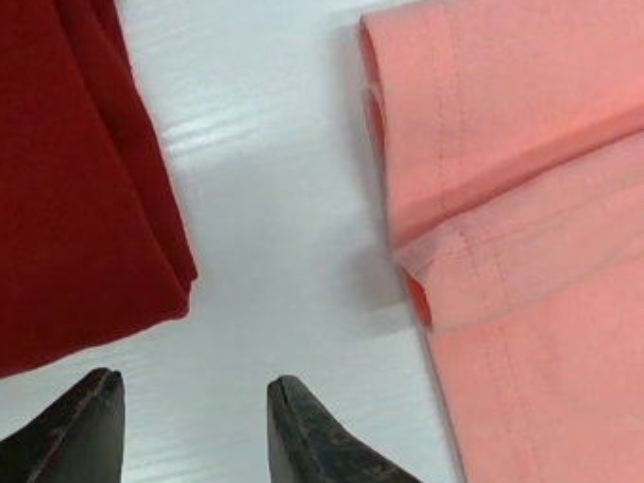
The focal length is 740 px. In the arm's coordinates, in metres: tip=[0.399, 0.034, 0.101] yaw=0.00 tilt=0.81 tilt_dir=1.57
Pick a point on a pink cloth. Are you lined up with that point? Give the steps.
Pink cloth: at (601, 131)
Spot straight below the gripper: (208, 333)
Offset right in the picture ≈ 0.120 m
Offset up in the picture ≈ 0.061 m
Picture right, in the arm's axes = (cos(yaw), sin(yaw)) = (cos(0.00), sin(0.00)) = (1.000, 0.000)
Picture up, in the arm's axes = (-sin(yaw), cos(yaw)) = (0.000, 1.000)
Move = offset right * picture right + offset up * picture up = 0.120 * (1.000, 0.000) + 0.061 * (0.000, 1.000) = (0.120, 0.061) m
New position = tip + move = (0.399, 0.034) + (0.120, 0.061) = (0.519, 0.095) m
Distance to move = sqrt(0.120^2 + 0.061^2) = 0.135 m
Lined up (within 0.02 m)? 0.135 >= 0.02, so no
